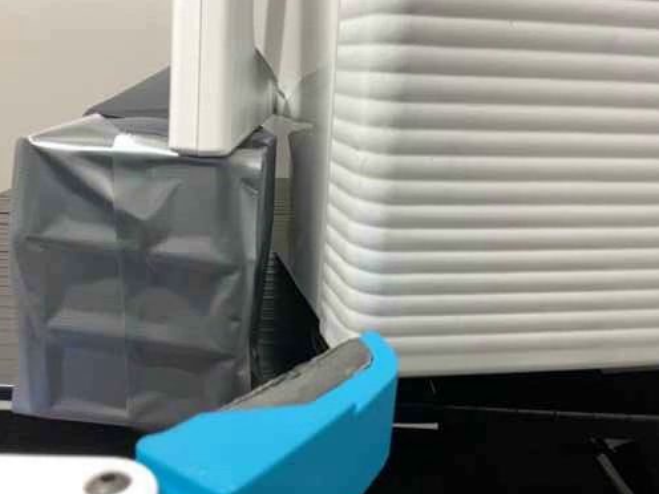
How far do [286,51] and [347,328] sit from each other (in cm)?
15.4

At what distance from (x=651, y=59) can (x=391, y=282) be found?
9.9 cm

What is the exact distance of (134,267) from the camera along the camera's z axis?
0.20 m

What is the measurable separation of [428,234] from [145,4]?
0.80m

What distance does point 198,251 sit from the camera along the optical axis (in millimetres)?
203

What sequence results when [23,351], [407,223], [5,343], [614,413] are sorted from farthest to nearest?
[5,343], [614,413], [23,351], [407,223]

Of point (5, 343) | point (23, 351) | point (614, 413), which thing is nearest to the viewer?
point (23, 351)

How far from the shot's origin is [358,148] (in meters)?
0.18

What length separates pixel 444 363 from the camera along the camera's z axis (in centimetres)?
20.1

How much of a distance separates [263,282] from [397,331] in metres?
0.07

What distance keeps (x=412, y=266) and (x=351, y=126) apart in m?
0.05

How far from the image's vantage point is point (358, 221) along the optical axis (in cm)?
18.7

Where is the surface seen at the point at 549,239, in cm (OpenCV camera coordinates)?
(7.0, -0.2, 19.2)

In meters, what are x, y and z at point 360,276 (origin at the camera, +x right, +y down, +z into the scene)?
(0.010, 0.010, 0.190)

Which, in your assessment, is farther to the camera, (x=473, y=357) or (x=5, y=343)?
(x=5, y=343)

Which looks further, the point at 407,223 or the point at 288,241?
the point at 288,241

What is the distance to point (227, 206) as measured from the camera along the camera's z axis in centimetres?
19.8

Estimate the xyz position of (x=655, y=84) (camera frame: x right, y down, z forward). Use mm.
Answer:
(96, -48, 182)

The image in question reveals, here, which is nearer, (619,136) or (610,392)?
(619,136)

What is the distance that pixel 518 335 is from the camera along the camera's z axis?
20.1cm

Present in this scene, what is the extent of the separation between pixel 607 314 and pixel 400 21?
4.68 inches

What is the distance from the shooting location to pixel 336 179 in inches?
7.97

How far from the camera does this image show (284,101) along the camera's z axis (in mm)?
290
